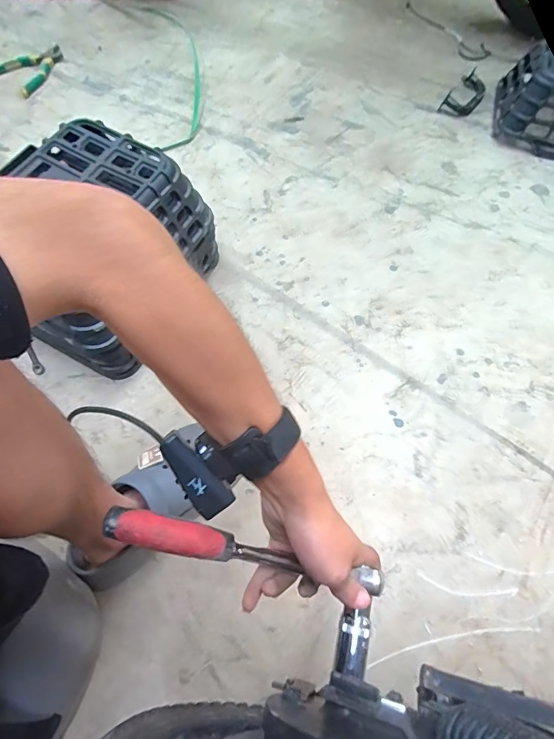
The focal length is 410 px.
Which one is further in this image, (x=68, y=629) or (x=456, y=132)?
(x=456, y=132)

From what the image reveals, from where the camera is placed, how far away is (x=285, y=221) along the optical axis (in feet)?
2.715

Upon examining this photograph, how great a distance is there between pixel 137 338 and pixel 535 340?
0.715m

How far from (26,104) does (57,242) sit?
0.979 metres

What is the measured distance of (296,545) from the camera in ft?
1.031

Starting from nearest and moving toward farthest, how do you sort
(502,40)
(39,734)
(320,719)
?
(320,719), (39,734), (502,40)

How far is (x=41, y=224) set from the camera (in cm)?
20.2

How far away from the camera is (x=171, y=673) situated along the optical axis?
1.673 feet

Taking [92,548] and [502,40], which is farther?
[502,40]

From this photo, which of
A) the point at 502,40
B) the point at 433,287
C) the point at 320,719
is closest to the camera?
the point at 320,719

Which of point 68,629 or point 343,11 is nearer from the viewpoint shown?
point 68,629

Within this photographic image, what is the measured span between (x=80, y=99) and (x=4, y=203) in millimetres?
991

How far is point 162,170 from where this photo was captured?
1.892 ft

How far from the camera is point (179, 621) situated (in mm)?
537

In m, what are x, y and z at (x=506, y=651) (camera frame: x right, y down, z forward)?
(0.296, 0.362, 0.527)

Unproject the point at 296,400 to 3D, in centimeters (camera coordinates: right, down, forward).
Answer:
(3.2, 5.0, 66.5)

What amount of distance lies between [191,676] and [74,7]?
4.926 feet

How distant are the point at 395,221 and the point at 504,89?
0.493 meters

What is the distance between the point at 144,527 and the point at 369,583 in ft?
0.670

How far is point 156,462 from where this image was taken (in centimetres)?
55.1

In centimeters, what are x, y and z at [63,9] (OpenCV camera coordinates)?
(-55.3, -93.3, 106.1)

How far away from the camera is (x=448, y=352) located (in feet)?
2.314

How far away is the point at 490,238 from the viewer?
32.16 inches
